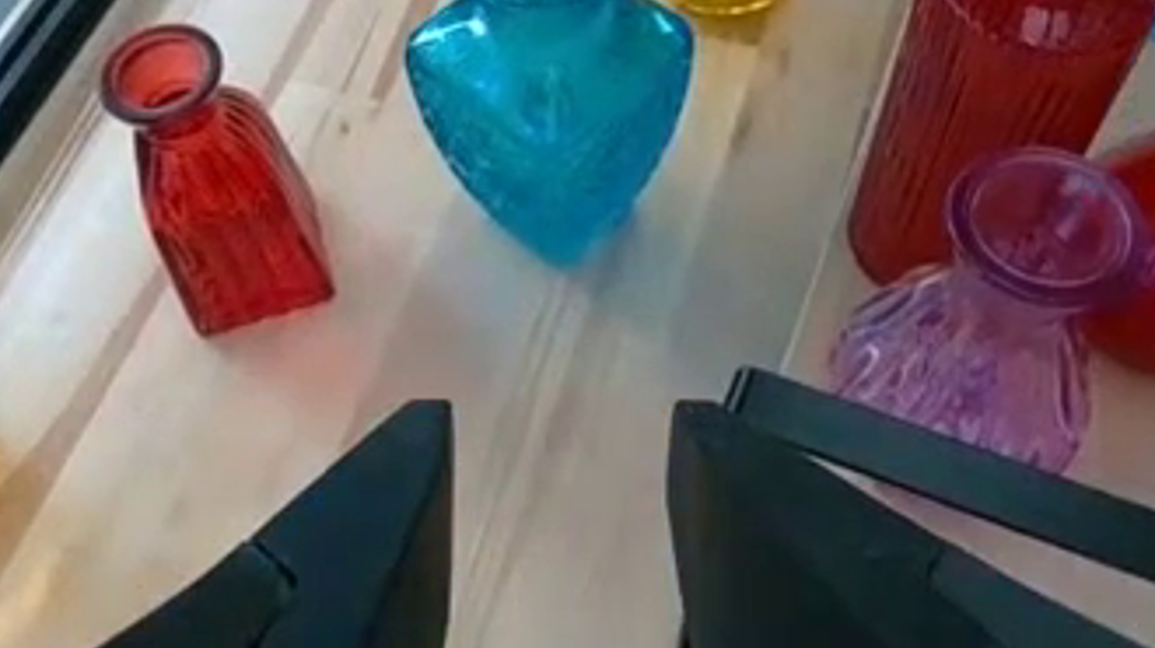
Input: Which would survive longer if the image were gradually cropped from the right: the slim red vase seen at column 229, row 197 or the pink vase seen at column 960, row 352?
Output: The slim red vase.
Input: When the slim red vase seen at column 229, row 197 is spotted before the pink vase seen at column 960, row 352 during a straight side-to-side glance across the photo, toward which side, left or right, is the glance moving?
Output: Right.
